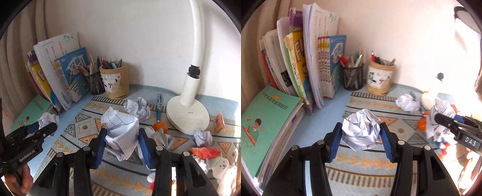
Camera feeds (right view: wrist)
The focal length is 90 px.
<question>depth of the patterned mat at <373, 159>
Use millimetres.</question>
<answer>169 mm.</answer>
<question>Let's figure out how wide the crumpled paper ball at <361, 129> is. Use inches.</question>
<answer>About 1.8 in.</answer>
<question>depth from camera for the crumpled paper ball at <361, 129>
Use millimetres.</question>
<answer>Close to 102 mm.</answer>
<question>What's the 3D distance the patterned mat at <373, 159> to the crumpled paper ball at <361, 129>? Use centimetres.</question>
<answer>Just about 11.9 cm.</answer>
